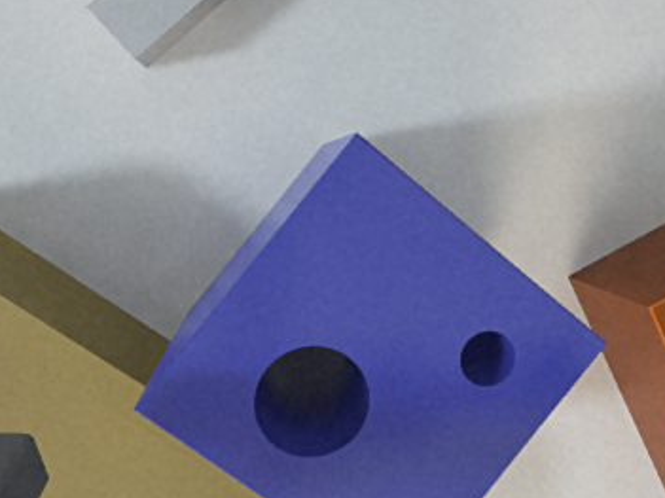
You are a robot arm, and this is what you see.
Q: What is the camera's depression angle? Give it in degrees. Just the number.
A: 81
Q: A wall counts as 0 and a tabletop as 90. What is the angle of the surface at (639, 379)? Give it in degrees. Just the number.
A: 0
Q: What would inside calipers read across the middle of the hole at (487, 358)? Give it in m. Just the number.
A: 0.01
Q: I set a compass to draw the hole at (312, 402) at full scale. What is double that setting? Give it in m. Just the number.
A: 0.02
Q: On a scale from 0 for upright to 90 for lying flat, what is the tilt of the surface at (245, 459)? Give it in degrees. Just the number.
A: 90
